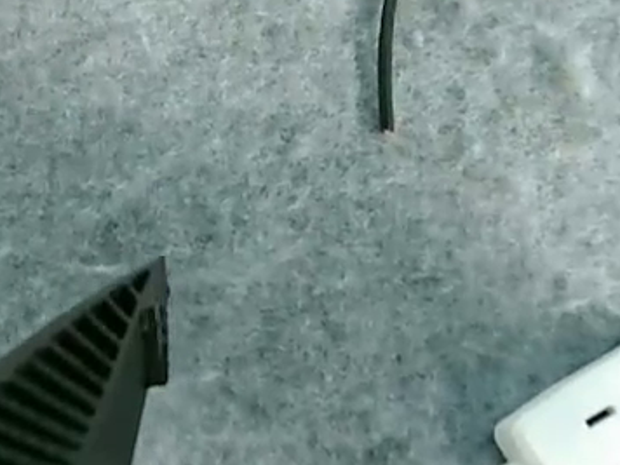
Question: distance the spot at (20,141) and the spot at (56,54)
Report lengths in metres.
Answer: Roughly 0.023 metres in a straight line.

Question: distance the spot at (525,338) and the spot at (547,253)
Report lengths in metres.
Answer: Roughly 0.021 metres in a straight line.

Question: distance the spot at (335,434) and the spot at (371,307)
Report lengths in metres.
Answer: Roughly 0.030 metres in a straight line.

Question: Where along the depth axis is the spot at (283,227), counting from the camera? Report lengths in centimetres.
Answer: I'd estimate 18.7 centimetres.

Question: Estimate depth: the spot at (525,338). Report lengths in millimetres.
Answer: I'd estimate 191 millimetres.

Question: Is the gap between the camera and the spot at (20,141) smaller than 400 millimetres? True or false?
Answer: True

